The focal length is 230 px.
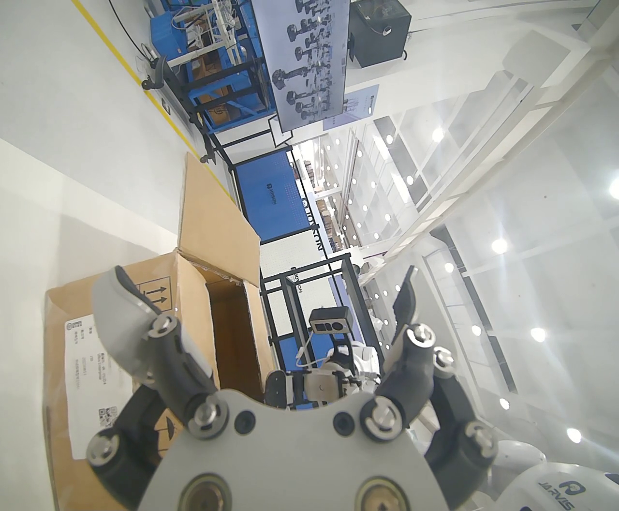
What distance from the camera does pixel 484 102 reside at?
3.635 meters

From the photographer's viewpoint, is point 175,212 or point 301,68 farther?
point 301,68

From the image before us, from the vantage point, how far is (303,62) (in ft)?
7.026

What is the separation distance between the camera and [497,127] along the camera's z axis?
142.03 inches

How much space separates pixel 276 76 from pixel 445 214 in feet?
14.122

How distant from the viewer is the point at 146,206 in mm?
1460

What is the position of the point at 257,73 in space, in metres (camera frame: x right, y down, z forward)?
(-0.387, -1.873, 2.254)

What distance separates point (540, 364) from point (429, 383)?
5753 mm

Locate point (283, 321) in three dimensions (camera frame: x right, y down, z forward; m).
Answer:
(-0.171, 0.859, 3.220)

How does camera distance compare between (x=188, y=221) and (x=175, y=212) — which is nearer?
(x=188, y=221)

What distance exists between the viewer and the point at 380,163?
5.172m

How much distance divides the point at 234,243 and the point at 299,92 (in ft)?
8.864

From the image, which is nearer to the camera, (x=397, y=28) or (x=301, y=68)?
(x=301, y=68)

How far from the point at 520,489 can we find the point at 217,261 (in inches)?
24.41

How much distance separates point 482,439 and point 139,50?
117.45 inches

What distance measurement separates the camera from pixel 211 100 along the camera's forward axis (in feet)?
8.314

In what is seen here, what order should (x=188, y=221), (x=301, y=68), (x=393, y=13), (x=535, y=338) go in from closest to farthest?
(x=188, y=221)
(x=301, y=68)
(x=393, y=13)
(x=535, y=338)

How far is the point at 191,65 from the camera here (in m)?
2.574

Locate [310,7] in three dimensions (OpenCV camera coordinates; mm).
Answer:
(116, -2042, 1739)

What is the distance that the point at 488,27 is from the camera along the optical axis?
9.612ft

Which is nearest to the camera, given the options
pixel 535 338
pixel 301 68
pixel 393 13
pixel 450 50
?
pixel 301 68

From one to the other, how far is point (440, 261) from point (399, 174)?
7.000ft

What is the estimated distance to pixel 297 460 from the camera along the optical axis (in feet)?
0.168
